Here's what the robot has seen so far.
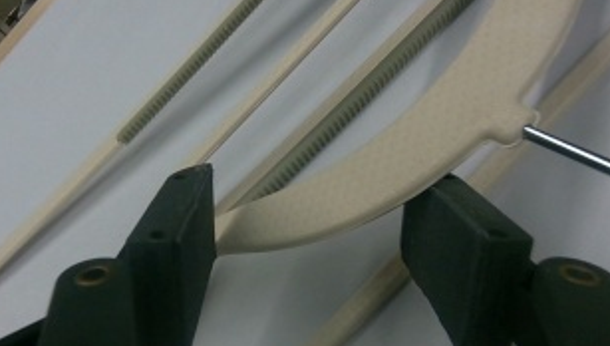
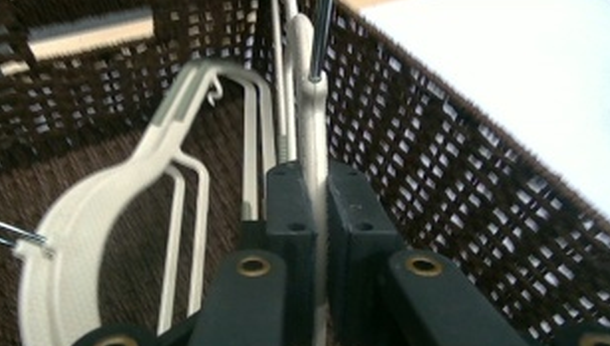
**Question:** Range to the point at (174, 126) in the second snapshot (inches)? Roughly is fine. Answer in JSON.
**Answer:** {"answer_in": 10}

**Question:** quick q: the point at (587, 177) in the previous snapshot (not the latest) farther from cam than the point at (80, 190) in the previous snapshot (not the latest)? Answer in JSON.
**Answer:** {"answer": false}

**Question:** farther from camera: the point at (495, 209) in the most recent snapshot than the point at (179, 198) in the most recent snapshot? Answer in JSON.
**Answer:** {"answer": false}

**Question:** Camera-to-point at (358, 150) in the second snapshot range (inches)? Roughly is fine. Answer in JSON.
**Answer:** {"answer_in": 12}

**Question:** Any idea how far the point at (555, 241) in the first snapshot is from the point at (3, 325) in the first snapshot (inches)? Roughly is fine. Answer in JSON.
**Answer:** {"answer_in": 8}

